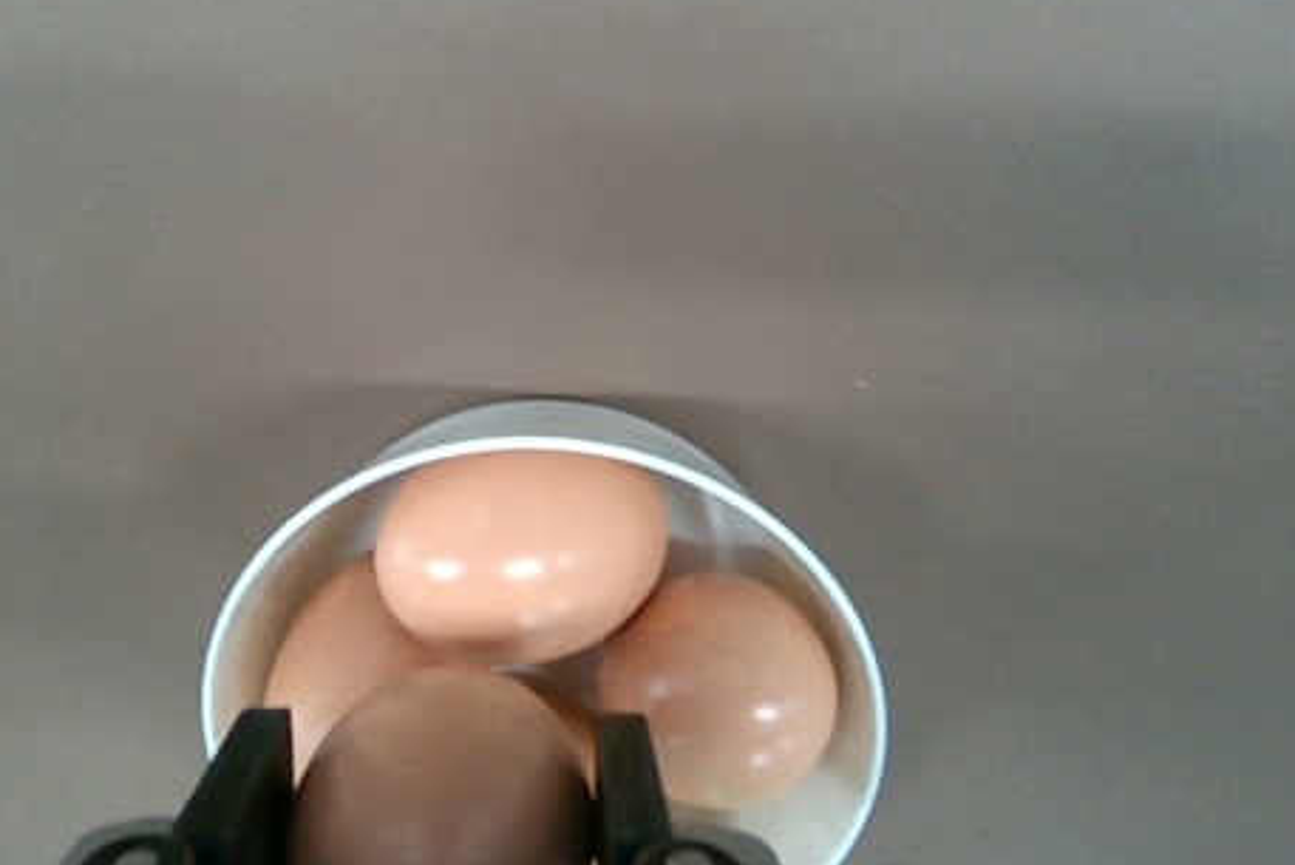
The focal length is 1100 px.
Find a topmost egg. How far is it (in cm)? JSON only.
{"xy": [517, 554], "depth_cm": 17.3}
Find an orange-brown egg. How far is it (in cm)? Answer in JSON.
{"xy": [729, 673], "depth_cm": 18.3}
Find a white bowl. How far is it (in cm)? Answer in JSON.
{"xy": [724, 531], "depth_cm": 20.0}
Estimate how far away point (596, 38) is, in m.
0.191
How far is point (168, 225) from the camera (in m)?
0.207
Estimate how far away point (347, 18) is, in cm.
19.3
